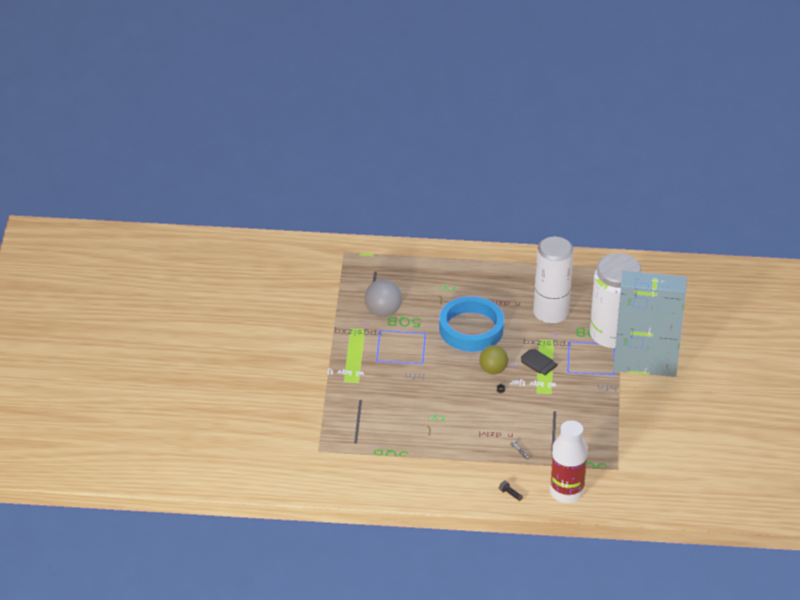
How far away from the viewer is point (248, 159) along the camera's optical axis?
19.186 ft

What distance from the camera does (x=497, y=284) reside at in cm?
425.6

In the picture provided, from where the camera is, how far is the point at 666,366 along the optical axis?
13.441 feet

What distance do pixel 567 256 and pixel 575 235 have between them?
1.58 meters

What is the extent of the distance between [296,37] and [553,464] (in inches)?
96.76

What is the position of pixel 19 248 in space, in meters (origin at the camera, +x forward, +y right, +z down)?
(4.302, -0.586, -0.079)

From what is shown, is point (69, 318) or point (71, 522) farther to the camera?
point (71, 522)

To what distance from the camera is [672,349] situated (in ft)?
13.36

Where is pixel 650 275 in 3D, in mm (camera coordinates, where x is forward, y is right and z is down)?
(4021, 361, -35)

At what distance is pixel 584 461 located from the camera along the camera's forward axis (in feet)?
12.72

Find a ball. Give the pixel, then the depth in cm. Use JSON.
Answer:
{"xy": [493, 359], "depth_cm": 407.9}

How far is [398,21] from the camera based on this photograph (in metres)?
6.22

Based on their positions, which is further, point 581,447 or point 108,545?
point 108,545

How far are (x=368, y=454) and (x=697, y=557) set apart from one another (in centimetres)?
122.1

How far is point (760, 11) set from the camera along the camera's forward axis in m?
6.26

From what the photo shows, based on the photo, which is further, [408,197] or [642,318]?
[408,197]

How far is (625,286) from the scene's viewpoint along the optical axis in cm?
400.3

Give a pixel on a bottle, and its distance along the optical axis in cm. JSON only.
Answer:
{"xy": [569, 464], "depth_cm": 386.6}

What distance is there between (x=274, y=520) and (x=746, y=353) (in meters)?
1.23
